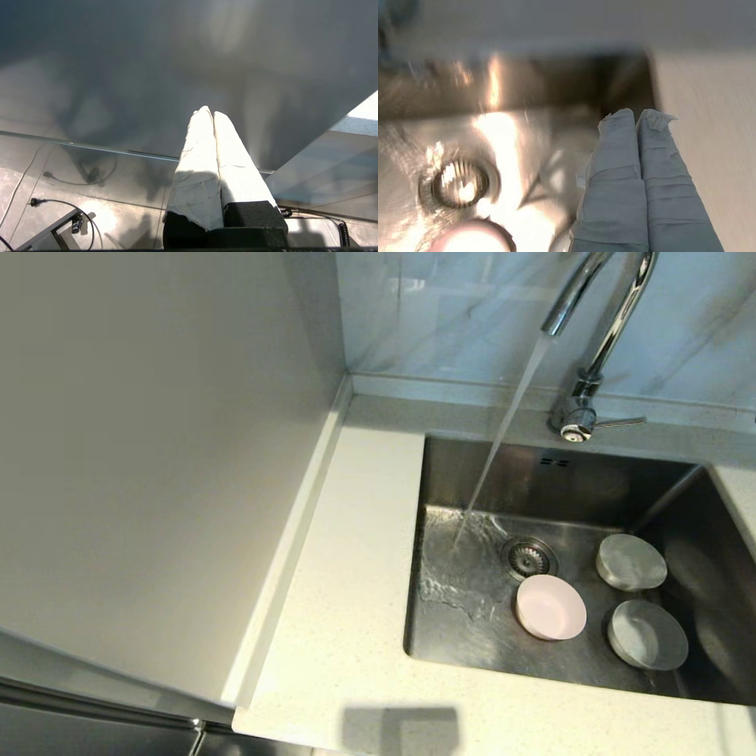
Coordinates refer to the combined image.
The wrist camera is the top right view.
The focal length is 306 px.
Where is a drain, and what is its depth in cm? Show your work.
Position in the image: (459, 183)
Opposite edges: (449, 161), (470, 206)
Apparent size = √((470 − 449)² + (206 − 161)²) = 50 px
Real size ≈ 8.1 cm
Depth = focal length × real size / apparent size = 306 × 8.1 / 50 = 49.6 cm
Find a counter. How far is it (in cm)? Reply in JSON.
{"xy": [726, 182], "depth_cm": 35.0}
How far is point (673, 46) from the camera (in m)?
0.356
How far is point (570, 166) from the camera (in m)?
0.538
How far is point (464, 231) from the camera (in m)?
0.490
